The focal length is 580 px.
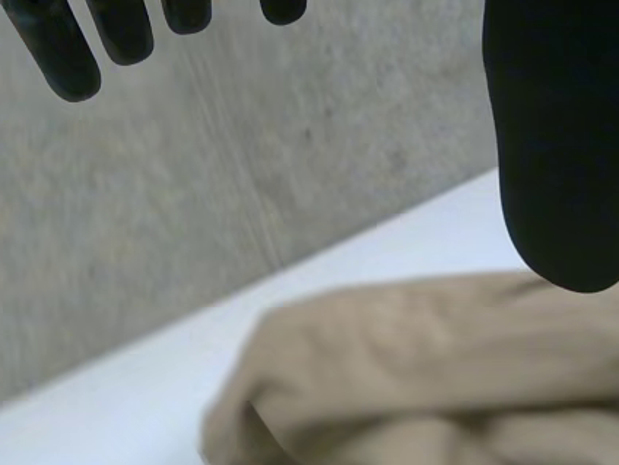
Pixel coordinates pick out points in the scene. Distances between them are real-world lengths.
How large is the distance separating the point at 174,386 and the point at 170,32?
39.1 cm

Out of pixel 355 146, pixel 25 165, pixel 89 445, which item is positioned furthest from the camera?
pixel 355 146

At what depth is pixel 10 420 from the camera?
599 mm

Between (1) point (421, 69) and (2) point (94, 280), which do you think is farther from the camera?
(1) point (421, 69)

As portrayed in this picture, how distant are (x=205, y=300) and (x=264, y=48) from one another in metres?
0.320

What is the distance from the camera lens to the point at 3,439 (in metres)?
0.563

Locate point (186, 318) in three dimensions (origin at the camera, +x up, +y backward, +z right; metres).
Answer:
(-0.104, -0.707, -0.152)

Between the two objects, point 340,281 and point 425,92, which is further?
point 425,92

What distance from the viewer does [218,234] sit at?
708 mm

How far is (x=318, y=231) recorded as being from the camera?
76.0cm

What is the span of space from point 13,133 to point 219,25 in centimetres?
26.4

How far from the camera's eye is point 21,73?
1.948 ft

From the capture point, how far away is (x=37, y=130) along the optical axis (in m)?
0.609

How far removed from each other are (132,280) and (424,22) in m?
0.510

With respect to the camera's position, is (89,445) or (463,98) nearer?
(89,445)

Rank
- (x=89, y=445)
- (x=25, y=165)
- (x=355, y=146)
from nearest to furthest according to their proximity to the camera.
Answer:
(x=89, y=445) < (x=25, y=165) < (x=355, y=146)

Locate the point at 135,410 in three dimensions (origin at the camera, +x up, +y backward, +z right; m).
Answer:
(-0.162, -0.528, -0.160)

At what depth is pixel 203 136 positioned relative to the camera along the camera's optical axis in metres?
0.682

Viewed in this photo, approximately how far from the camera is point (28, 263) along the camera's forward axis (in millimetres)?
629

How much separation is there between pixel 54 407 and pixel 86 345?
0.293 ft

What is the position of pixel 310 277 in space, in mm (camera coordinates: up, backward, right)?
(-52, -691, 0)

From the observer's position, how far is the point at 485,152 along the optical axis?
844 mm

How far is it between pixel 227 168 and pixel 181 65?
135 millimetres
